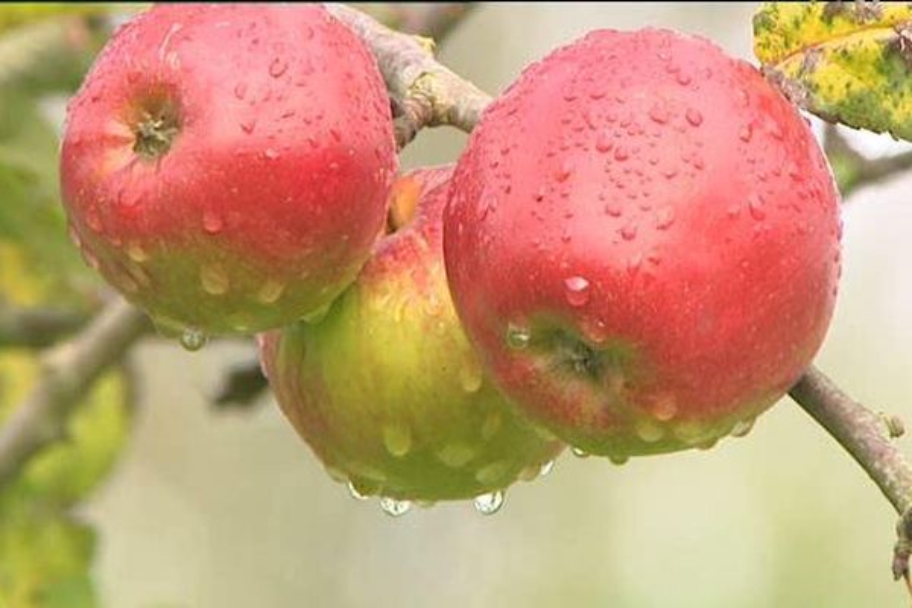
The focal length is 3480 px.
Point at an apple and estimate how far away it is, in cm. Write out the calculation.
Position in the image: (642, 242)
Edges: (627, 32), (657, 452)
Size in pixels = √((657 - 627)² + (452 - 32)²) = 421 px
Physical size ≈ 7.5 cm
Depth = focal length · physical size / size in pixels = 3480 · 7.5 / 421 = 62.0 cm
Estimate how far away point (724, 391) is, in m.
0.622
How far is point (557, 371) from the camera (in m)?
0.624
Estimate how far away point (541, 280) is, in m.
0.617
